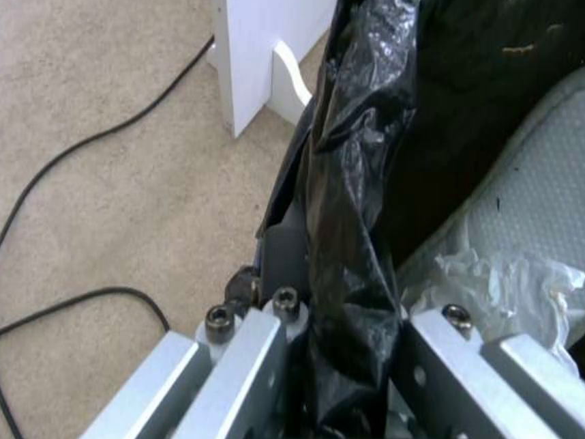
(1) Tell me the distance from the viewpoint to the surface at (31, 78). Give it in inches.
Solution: 24.5 in
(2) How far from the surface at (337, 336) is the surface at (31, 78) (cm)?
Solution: 77.0 cm
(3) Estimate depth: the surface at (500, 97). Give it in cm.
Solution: 18.3 cm
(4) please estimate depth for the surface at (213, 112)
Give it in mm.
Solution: 631 mm
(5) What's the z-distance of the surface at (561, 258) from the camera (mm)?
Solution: 198 mm
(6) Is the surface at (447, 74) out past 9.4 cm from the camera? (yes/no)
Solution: yes
